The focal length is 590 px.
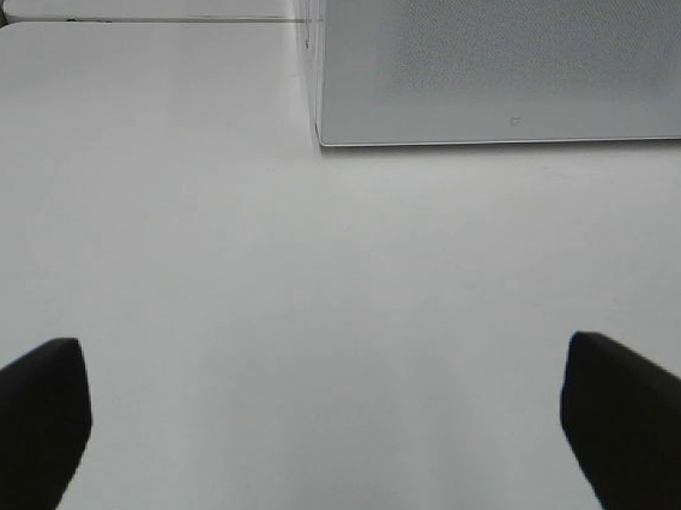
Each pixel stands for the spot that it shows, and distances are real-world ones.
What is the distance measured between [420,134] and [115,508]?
36.1cm

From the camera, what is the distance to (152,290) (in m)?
0.43

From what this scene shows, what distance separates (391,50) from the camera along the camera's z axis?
1.471 feet

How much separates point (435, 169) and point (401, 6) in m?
0.15

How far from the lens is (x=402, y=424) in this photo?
37.6 cm

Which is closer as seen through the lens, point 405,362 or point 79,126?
point 405,362

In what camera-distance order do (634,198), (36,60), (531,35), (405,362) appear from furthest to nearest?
1. (36,60)
2. (634,198)
3. (531,35)
4. (405,362)

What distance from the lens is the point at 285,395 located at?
1.263ft

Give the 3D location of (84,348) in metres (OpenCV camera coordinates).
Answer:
(-0.173, 0.063, 0.402)

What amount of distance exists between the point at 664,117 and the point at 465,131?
17.4 centimetres

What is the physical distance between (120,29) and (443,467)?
0.57m

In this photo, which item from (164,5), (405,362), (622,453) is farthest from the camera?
(164,5)

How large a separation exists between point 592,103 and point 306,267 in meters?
0.28

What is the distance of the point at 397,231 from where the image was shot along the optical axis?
47.3 cm

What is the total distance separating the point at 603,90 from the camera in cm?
49.5

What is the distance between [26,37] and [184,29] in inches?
6.64

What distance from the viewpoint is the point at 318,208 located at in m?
0.49

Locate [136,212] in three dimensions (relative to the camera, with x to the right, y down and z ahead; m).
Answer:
(-0.167, -0.035, 0.481)

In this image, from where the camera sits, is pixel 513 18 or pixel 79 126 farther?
pixel 79 126

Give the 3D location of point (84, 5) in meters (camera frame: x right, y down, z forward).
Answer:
(-0.299, -0.292, 0.679)

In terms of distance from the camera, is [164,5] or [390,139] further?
[164,5]

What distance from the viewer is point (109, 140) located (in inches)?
21.04

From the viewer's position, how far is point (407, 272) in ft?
1.47
